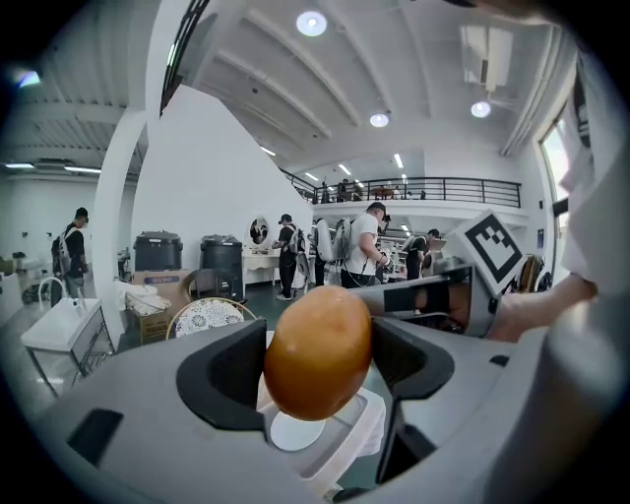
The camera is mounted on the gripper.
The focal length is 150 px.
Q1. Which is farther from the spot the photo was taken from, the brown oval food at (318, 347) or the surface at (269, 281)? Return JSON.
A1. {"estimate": "surface at (269, 281)"}

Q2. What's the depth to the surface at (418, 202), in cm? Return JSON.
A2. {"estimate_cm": 416}

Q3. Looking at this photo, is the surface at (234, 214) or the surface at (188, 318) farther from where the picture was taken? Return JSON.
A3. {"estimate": "surface at (234, 214)"}

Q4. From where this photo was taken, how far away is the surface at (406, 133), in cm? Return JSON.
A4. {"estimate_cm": 405}

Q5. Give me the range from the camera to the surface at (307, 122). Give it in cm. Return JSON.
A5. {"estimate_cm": 475}

